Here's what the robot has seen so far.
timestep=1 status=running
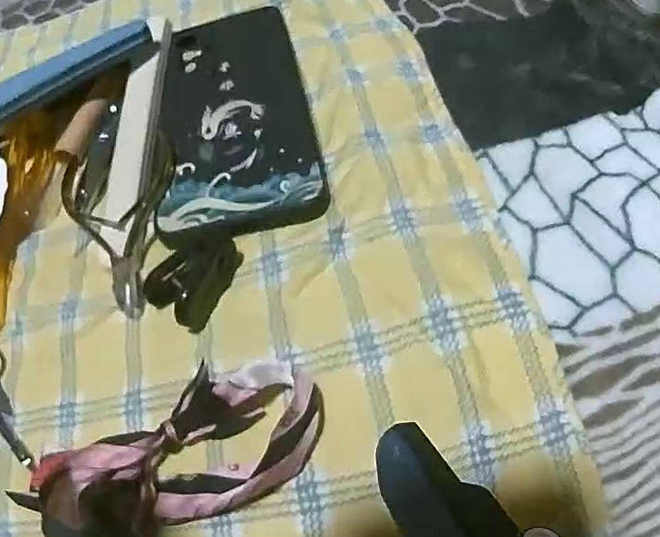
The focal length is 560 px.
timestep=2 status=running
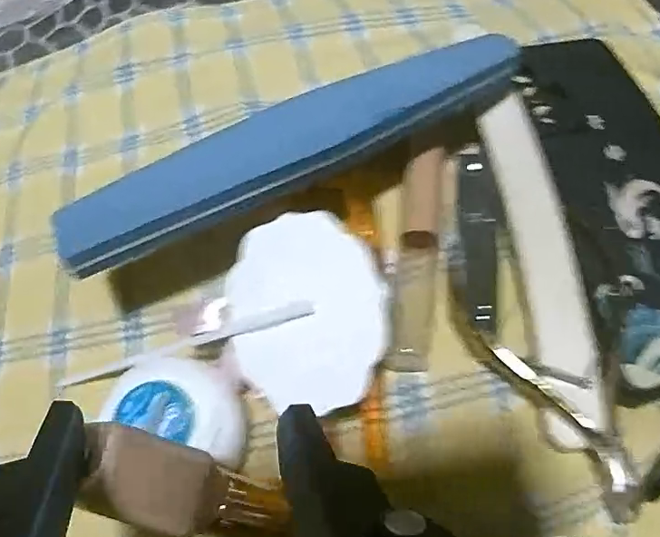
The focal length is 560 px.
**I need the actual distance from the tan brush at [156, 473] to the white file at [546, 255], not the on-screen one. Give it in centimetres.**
13.0 cm.

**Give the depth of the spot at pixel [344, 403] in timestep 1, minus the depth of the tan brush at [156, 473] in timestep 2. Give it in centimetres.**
7.2 cm.

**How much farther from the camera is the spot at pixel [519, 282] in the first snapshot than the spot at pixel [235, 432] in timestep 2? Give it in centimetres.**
5.1 cm.

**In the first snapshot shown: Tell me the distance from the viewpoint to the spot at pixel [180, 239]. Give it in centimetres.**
22.1 cm.

